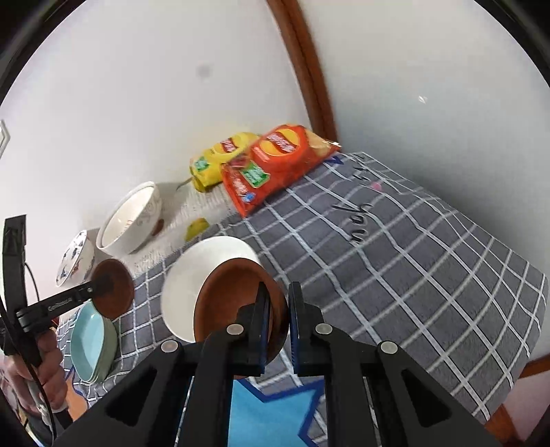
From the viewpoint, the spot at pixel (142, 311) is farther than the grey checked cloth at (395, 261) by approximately 0.063 metres.
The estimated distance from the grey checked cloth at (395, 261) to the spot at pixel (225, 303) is 0.184 metres.
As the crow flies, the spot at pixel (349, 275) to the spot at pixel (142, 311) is 0.313 metres.
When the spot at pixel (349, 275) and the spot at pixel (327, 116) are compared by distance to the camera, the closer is the spot at pixel (349, 275).
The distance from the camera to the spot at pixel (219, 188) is 0.421 metres.
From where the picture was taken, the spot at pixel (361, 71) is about 0.314 metres away.
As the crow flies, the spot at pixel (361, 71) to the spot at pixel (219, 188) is 0.391 metres.
